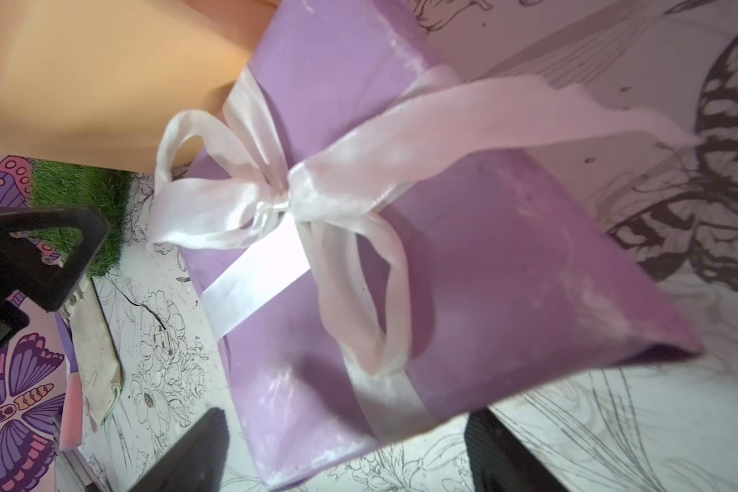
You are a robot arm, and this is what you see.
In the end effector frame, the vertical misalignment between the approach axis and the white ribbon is 7.2 cm up.
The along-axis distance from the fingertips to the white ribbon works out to 2.5 cm.
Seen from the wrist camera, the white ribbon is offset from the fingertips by 0.8 cm to the right.
